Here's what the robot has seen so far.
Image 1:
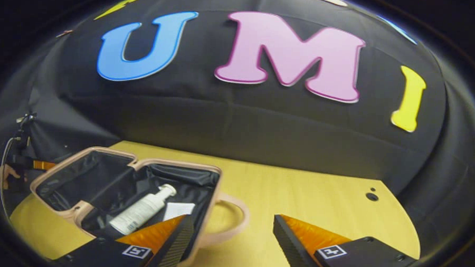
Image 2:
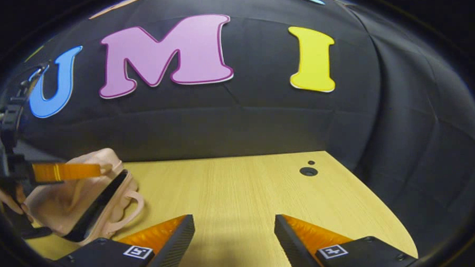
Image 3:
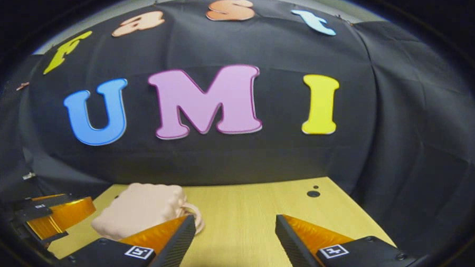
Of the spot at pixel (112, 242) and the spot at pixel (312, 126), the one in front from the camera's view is the spot at pixel (112, 242).
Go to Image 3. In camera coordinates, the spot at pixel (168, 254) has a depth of 6 cm.
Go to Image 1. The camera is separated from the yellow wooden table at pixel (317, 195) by 39 cm.
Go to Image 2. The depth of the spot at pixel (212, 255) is 18 cm.
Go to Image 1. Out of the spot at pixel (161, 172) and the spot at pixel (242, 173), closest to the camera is the spot at pixel (161, 172).
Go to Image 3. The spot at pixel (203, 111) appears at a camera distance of 51 cm.
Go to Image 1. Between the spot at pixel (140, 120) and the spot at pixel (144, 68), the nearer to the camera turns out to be the spot at pixel (144, 68).
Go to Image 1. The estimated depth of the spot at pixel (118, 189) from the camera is 25 cm.
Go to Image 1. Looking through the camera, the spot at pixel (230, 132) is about 47 cm away.
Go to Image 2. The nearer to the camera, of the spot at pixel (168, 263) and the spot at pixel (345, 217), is the spot at pixel (168, 263).
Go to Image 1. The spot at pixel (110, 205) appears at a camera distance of 21 cm.
